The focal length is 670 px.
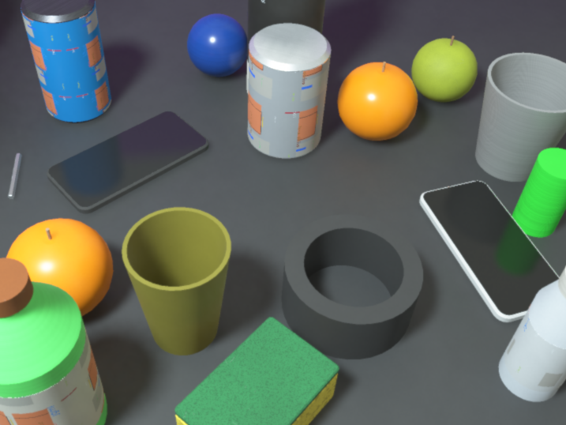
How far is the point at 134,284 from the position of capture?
0.440 m

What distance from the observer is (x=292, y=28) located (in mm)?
612

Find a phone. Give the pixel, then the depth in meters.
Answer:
[489, 247], 0.578 meters

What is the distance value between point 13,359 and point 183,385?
0.500ft

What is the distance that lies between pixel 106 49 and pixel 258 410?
0.498 meters

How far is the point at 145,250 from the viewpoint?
0.474 metres

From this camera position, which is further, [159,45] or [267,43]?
[159,45]

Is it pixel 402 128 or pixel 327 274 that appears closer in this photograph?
pixel 327 274

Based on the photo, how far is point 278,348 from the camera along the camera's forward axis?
462 millimetres

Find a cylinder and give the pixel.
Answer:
(548, 191)

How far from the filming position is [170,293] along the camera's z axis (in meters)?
0.424

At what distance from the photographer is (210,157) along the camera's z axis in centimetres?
64.9

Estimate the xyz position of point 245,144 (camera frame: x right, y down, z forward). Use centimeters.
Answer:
(-3.8, -6.8, 66.5)

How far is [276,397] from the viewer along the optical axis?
1.433ft

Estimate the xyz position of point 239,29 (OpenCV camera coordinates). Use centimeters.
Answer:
(-4.6, -19.4, 70.4)

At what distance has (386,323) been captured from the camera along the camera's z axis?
18.77 inches

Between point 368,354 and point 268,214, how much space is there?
0.164 meters

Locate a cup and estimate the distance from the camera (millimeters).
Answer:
(179, 262), 502 millimeters

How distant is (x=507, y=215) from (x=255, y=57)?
0.267 meters
